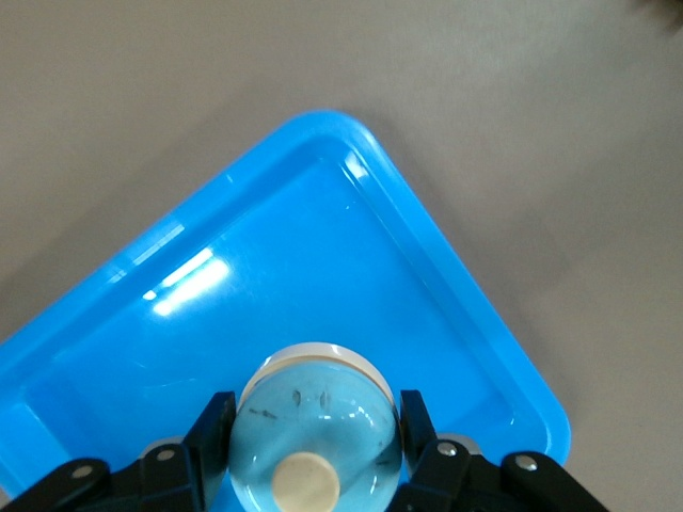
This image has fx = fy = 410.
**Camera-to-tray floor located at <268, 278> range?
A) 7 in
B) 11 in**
B)

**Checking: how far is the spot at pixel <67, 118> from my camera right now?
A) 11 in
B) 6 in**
A)

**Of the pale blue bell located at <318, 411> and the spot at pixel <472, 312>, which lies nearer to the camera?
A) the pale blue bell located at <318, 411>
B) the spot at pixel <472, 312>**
A)

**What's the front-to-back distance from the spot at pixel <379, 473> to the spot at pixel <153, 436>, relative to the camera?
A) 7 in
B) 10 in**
A)

